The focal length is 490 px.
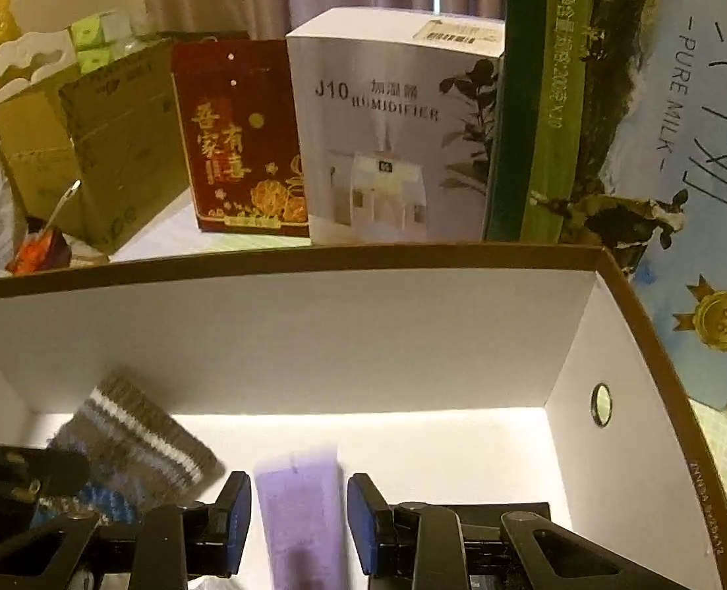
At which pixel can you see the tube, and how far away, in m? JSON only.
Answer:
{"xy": [302, 536], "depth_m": 0.209}

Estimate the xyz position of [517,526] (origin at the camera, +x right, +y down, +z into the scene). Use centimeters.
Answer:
(3.0, 4.2, 8.2)

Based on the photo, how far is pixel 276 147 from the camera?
361 millimetres

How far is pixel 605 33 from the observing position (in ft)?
0.63

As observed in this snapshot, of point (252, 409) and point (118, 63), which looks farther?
point (118, 63)

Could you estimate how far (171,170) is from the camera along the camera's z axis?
44.75 inches

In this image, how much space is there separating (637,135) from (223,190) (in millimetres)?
312

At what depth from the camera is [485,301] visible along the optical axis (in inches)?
8.79

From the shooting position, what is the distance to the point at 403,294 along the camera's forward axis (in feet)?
0.72

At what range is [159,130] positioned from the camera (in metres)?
1.06

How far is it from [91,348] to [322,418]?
136 mm

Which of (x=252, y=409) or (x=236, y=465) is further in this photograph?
(x=252, y=409)

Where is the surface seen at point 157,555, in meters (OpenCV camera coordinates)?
(-0.033, 0.042, 0.067)

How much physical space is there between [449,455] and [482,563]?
7.23 inches

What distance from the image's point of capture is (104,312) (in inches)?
8.57

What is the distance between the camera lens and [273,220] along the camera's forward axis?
0.41 metres

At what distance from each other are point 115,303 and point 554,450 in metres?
0.25

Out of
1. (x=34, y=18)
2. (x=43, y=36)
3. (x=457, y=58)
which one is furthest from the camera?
(x=34, y=18)
